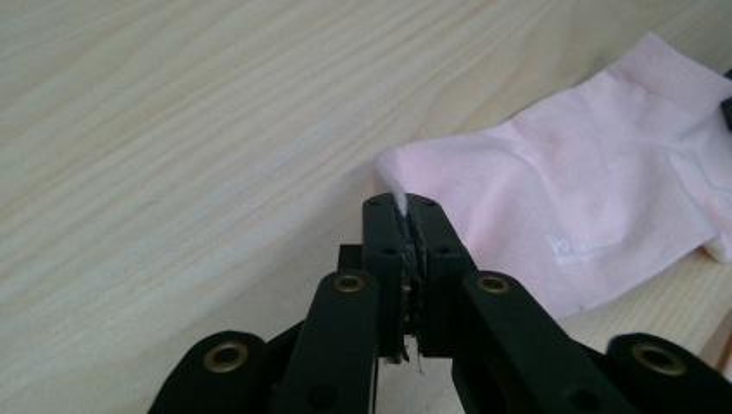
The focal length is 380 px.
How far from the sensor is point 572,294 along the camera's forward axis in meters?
0.12

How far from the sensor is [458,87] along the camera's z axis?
166mm

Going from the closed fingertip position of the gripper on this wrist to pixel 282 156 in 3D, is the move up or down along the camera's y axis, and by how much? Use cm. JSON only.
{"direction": "up", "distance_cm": 2.5}

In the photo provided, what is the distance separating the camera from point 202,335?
0.11 m

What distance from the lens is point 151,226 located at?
123 mm

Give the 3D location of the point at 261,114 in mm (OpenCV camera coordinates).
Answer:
(-40, -36, 146)

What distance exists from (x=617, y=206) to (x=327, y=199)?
11.1cm

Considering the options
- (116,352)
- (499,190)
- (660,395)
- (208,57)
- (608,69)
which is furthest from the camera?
(608,69)

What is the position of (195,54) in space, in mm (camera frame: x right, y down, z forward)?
(-69, -63, 153)

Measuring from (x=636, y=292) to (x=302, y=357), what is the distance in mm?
138

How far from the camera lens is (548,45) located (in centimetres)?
18.5

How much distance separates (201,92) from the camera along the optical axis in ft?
0.48

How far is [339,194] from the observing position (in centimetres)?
13.7

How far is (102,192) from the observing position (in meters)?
0.12

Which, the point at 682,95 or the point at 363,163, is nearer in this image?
the point at 363,163

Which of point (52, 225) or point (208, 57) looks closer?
point (52, 225)

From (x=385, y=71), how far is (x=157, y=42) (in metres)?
0.10

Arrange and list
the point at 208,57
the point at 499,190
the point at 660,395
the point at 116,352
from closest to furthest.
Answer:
1. the point at 660,395
2. the point at 116,352
3. the point at 499,190
4. the point at 208,57

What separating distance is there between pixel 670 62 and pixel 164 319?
0.23m

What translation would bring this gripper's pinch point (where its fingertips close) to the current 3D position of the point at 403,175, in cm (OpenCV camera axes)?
(0.3, -1.8, 1.8)

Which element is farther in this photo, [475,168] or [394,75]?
[394,75]

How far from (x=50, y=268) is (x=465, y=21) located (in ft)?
0.64

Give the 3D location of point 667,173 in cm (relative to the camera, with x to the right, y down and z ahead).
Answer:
(12.0, -1.3, 14.6)

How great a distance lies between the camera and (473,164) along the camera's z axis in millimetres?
135

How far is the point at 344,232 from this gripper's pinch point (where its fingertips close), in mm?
26

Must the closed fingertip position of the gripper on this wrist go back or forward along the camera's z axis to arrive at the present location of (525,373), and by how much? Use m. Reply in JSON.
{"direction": "back", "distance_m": 0.061}

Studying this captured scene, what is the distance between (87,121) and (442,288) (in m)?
0.14
